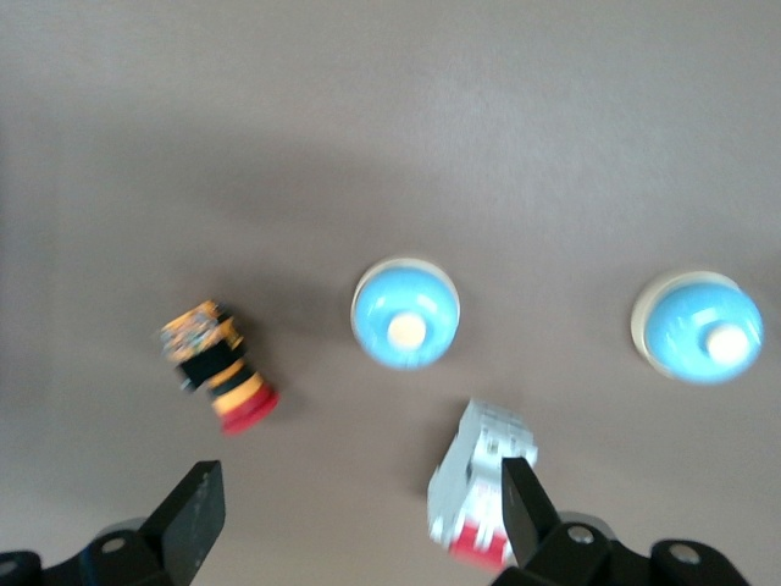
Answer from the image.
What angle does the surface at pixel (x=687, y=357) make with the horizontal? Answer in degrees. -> 33
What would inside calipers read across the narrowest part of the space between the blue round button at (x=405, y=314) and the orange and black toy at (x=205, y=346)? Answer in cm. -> 6.4
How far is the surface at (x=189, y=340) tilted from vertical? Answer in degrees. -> 80
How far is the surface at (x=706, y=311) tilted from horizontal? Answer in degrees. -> 38
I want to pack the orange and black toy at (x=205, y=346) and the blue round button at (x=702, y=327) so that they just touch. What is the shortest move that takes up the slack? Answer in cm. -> 21.9
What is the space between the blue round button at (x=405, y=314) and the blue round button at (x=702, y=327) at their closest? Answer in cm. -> 10.8
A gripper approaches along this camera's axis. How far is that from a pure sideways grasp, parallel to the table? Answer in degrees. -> 74
